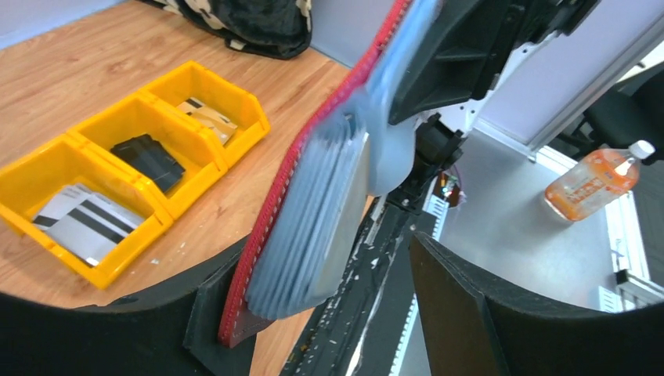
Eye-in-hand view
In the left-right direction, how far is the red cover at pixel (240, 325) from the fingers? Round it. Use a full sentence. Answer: The left/right gap between the gripper fingers and the red cover at pixel (240, 325) measures 3cm left.
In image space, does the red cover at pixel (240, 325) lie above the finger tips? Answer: No.
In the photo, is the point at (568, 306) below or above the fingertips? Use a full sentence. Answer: The point at (568, 306) appears below the fingertips in the photo.
